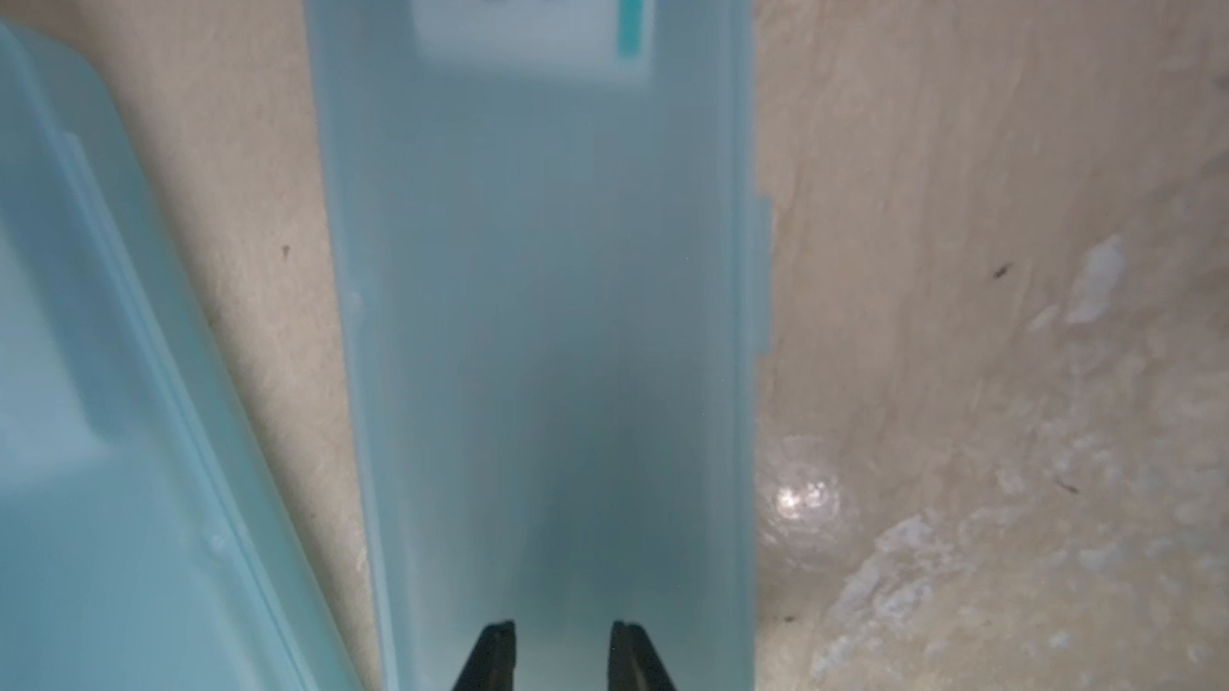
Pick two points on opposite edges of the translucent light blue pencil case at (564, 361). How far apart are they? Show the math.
Actual size: about 8.8 cm
Edges: (348, 374), (758, 350)
Apparent size = sqrt((758 - 348)^2 + (374 - 350)^2) = 411 px
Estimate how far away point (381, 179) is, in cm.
10.5
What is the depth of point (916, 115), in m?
0.097
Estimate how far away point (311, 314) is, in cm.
11.4
